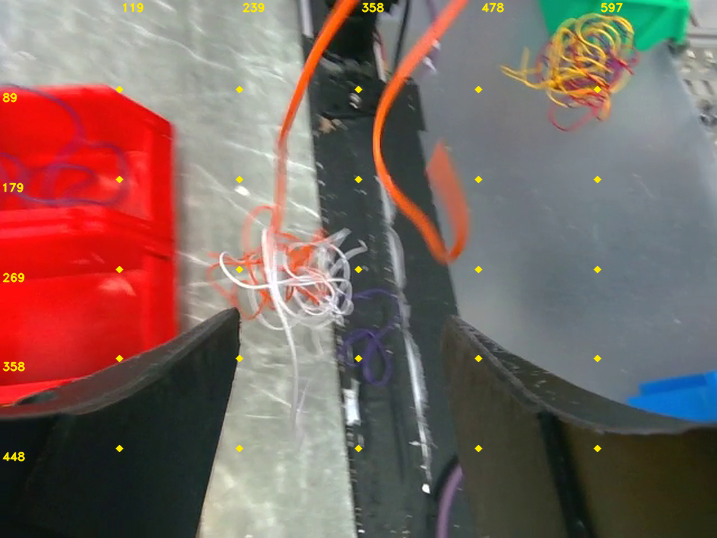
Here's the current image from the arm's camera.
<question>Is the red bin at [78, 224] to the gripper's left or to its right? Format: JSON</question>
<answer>{"estimate": "left"}</answer>
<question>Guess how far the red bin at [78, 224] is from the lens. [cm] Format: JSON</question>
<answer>{"estimate_cm": 31}</answer>
